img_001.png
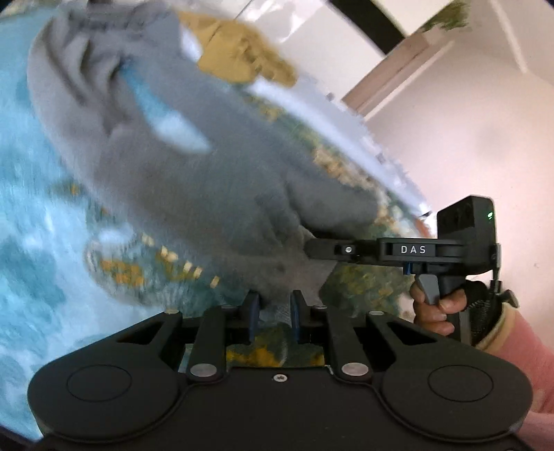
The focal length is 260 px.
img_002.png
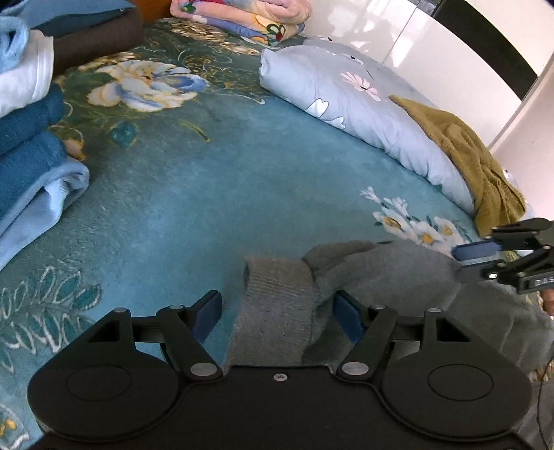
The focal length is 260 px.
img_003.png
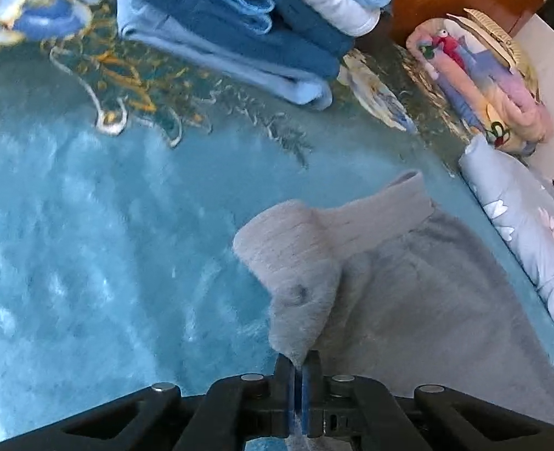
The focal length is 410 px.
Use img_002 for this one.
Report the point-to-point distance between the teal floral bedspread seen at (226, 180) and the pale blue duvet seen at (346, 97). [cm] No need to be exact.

27 centimetres.

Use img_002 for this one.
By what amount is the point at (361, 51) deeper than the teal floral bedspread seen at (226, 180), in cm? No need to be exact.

102 centimetres.

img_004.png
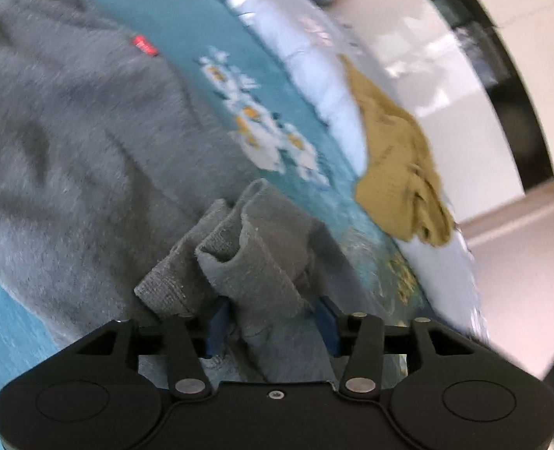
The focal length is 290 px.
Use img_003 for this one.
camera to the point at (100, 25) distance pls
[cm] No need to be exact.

27 centimetres.

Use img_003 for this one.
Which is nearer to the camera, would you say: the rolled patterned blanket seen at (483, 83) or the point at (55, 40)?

The point at (55, 40).

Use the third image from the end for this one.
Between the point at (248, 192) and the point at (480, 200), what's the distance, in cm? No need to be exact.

45 centimetres.

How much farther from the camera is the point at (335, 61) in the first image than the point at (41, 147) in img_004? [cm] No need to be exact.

148 centimetres.

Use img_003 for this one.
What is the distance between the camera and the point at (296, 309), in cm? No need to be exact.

17 centimetres.

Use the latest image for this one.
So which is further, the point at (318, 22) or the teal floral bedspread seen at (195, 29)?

The point at (318, 22).

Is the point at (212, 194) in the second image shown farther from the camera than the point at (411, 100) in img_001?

Nope.

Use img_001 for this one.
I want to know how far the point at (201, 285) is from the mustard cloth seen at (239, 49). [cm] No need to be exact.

53 centimetres.

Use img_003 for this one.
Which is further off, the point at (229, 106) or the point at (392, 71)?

The point at (392, 71).

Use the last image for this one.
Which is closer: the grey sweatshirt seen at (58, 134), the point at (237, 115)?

The grey sweatshirt seen at (58, 134).

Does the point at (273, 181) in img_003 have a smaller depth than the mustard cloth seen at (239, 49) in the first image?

Yep.

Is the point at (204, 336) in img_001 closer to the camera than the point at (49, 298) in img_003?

Yep.

